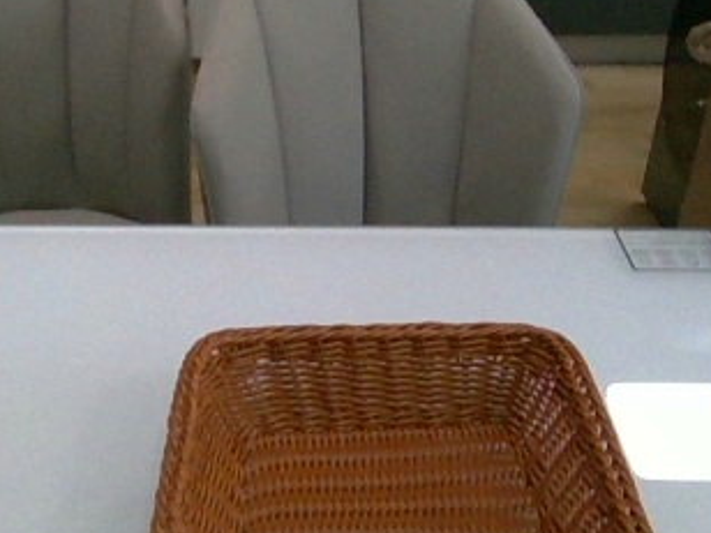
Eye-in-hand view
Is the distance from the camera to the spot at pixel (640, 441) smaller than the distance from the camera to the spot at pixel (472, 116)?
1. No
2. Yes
2
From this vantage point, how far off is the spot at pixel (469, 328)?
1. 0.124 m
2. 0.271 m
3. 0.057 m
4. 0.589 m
4
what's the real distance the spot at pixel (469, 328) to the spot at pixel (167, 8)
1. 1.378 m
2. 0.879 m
2
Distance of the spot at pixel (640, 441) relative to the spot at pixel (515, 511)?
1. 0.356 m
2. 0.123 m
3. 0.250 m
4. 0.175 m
2
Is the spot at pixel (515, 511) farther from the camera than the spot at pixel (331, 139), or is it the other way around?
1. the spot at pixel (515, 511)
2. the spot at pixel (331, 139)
2
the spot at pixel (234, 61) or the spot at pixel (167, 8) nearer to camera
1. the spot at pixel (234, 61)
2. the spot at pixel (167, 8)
1
